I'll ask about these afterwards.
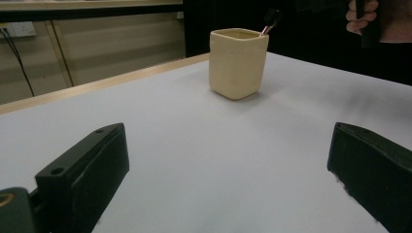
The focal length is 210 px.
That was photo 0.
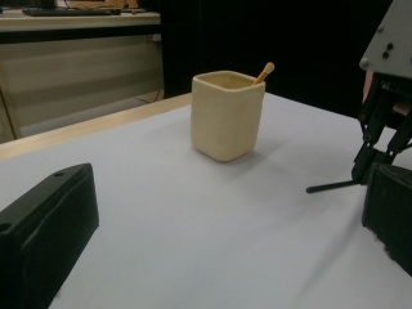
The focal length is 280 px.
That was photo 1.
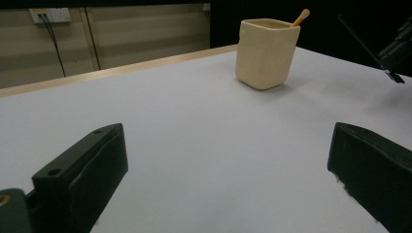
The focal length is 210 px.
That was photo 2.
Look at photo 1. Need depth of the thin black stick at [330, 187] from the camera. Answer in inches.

~14.4 inches

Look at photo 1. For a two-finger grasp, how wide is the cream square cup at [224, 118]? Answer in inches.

~3.9 inches

